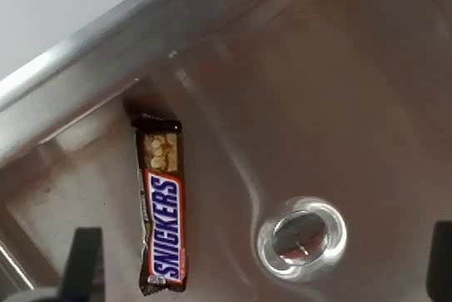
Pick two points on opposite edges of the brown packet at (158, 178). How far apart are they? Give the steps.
Real size ≈ 12.2 cm
Opposite edges: (156, 117), (164, 288)
Apparent size = √((164 − 156)² + (288 − 117)²) = 171 px
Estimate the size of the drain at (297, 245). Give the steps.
Real size ≈ 6.8 cm
Opposite edges: (268, 271), (337, 211)
Apparent size = √((337 − 268)² + (271 − 211)²) = 91 px
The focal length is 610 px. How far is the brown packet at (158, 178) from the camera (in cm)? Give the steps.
Distance from the camera = focal length × real size ÷ apparent size = 610 × 12.2 ÷ 171 = 43.5 cm
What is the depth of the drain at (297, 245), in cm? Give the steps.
Distance from the camera = focal length × real size ÷ apparent size = 610 × 6.8 ÷ 91 = 45.6 cm
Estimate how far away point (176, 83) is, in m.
0.41
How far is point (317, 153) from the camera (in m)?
0.44
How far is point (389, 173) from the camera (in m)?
0.44
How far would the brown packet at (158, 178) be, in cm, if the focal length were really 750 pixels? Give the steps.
Distance from the camera = focal length × real size ÷ apparent size = 750 × 12.2 ÷ 171 = 53.5 cm
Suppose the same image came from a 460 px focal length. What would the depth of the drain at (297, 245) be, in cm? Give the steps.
Distance from the camera = focal length × real size ÷ apparent size = 460 × 6.8 ÷ 91 = 34.4 cm
